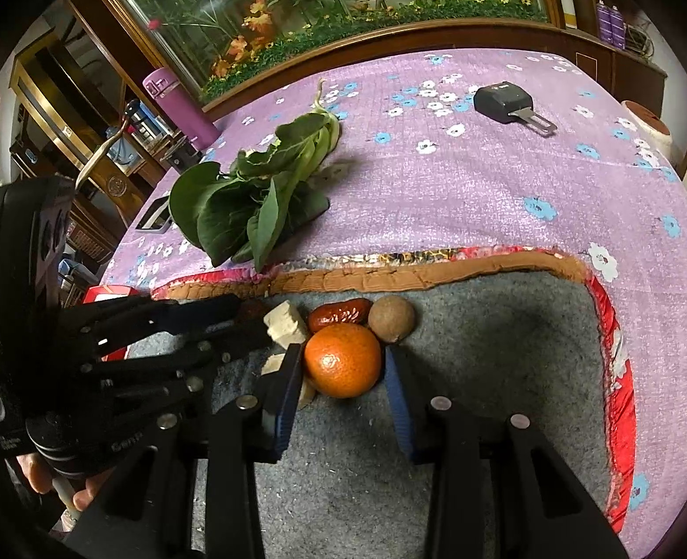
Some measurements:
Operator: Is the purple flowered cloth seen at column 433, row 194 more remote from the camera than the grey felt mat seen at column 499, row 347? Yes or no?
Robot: Yes
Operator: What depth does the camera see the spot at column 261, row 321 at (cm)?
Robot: 14.6 centimetres or so.
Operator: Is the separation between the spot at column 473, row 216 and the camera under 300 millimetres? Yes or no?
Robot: Yes
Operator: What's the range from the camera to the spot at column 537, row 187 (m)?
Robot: 0.142 metres, roughly.
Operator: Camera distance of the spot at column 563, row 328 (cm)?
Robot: Depth: 9.1 centimetres.
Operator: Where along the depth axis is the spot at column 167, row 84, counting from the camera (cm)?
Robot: Its depth is about 33.3 centimetres.
